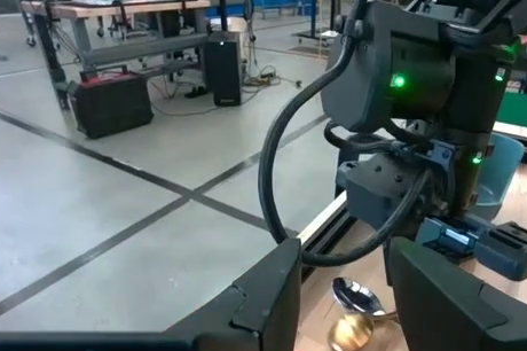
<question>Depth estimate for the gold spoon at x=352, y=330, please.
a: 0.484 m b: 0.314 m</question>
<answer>b</answer>
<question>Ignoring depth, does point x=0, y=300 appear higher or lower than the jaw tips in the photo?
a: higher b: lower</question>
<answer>b</answer>
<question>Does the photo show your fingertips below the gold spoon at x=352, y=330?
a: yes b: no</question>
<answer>b</answer>
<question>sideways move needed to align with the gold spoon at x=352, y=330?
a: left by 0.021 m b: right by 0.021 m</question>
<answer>b</answer>
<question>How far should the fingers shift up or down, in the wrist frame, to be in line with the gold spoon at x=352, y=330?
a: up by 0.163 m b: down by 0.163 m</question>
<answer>b</answer>
